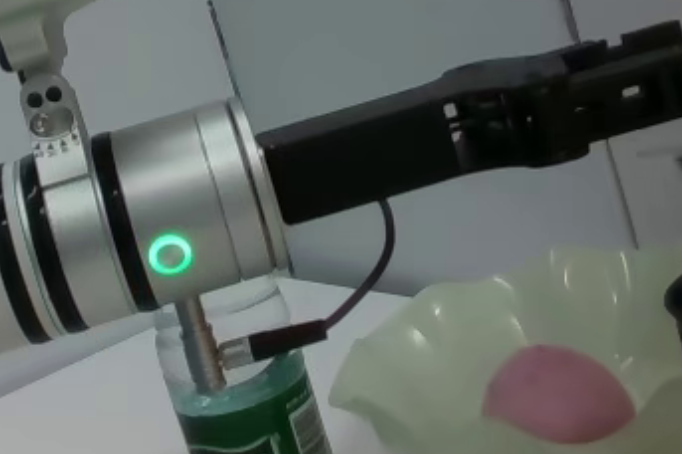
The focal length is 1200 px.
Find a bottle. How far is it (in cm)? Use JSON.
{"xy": [259, 449], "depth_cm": 49.0}
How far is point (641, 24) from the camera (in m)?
0.595
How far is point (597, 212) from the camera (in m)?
0.665
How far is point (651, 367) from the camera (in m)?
0.590
